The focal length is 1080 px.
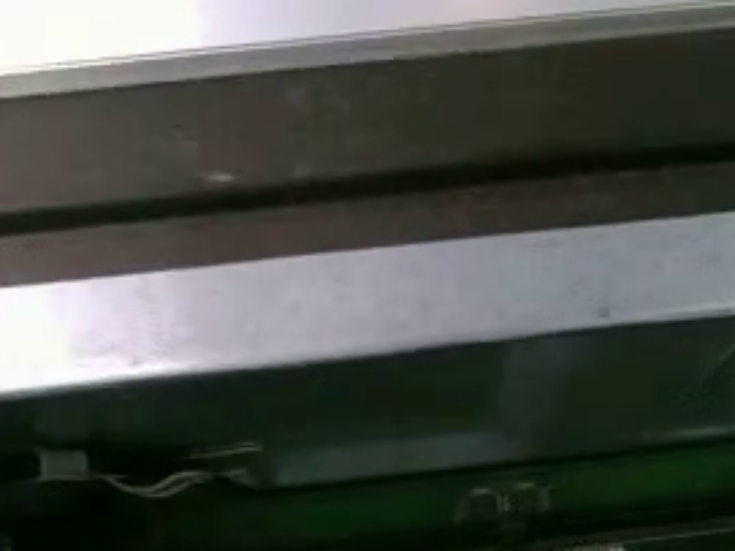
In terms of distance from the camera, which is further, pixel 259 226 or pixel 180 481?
pixel 180 481

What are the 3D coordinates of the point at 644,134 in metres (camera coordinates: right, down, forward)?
(0.017, -0.009, 0.066)

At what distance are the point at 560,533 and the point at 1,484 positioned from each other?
100 millimetres

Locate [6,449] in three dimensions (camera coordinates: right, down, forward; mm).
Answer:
(-51, 25, 162)

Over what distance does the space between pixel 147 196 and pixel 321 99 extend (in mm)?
12

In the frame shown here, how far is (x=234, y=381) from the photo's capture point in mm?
69

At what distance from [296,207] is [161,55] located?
0.20 m

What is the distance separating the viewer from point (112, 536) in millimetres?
215

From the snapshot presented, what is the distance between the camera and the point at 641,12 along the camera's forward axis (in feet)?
0.84

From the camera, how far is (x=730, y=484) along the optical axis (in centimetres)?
20.2

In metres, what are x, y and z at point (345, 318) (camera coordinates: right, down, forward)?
(-0.001, 0.003, 0.066)

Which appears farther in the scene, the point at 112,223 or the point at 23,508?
the point at 23,508

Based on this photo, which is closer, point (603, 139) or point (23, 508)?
point (603, 139)

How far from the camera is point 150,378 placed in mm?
67

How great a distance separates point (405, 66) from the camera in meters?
0.07

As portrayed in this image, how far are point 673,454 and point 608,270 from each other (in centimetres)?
15.0

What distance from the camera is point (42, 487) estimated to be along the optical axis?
0.18 metres

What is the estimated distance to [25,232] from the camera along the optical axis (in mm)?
71

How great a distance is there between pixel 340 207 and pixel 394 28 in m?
0.20

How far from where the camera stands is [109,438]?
16.4 cm

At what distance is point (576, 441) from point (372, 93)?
0.444 ft
